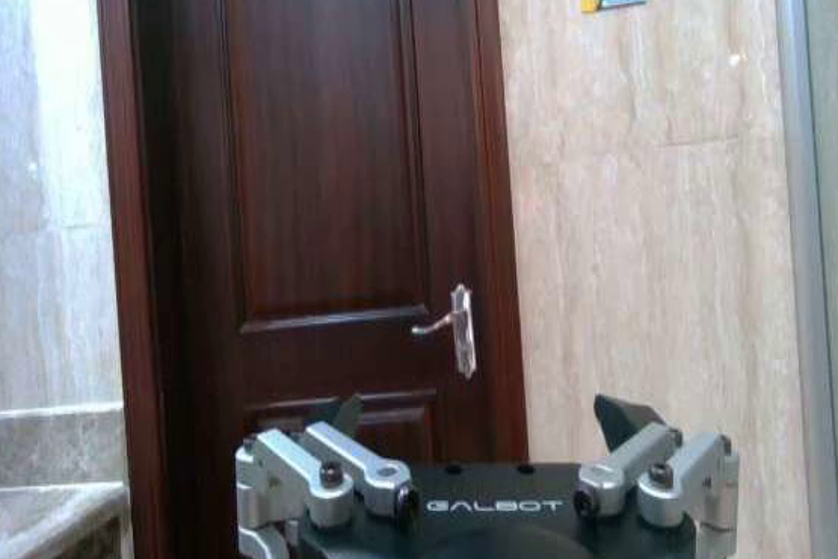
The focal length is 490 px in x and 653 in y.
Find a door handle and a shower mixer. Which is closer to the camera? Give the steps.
Door handle: pixel (459, 318), depth ≈ 101.5 cm
Shower mixer: pixel (343, 521), depth ≈ 12.3 cm
Compare the depths: 12.3 < 101.5
Closer to the camera: shower mixer
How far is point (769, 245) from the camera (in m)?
0.872
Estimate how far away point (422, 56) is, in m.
1.052
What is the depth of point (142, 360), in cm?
98.8
